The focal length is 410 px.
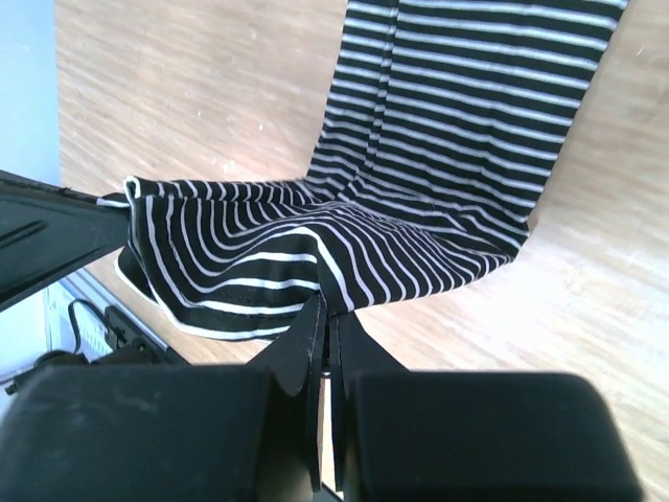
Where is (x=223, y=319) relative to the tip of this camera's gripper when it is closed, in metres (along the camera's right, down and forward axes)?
(-0.040, 0.008, 0.006)

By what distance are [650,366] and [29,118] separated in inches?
29.62

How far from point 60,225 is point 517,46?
24.6 centimetres

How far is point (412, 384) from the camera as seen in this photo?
0.03m

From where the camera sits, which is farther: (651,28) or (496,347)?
(496,347)

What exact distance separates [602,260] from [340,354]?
20.9cm

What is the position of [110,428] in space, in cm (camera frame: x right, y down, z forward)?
(-1.8, 1.4, 3.2)

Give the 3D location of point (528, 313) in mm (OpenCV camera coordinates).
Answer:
(123, 40, 261)

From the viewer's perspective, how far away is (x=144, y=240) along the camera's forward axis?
175mm

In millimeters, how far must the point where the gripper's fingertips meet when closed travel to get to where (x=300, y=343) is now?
58

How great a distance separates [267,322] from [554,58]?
201mm

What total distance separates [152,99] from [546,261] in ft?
1.31

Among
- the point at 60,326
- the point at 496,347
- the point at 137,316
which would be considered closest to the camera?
the point at 496,347

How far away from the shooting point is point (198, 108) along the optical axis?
386 mm

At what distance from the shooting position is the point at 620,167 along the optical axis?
0.21m

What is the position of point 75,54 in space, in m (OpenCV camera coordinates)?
(-0.311, -0.233, 0.483)

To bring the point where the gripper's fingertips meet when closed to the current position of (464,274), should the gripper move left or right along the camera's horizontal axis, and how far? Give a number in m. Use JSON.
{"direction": "right", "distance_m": 0.073}

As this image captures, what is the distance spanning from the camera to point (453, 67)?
0.24m

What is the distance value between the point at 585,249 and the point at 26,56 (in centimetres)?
68.6

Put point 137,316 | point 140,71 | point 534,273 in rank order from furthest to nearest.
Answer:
point 137,316, point 140,71, point 534,273

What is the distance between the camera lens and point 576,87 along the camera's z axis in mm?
213

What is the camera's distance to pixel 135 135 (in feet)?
1.49

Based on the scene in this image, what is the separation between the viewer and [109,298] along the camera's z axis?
59.1cm

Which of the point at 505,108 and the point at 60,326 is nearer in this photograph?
the point at 505,108

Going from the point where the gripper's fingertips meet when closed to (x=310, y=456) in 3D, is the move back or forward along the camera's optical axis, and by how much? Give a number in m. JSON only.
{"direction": "back", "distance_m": 0.082}

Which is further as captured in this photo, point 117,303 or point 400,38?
point 117,303

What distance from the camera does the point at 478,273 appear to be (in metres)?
0.23
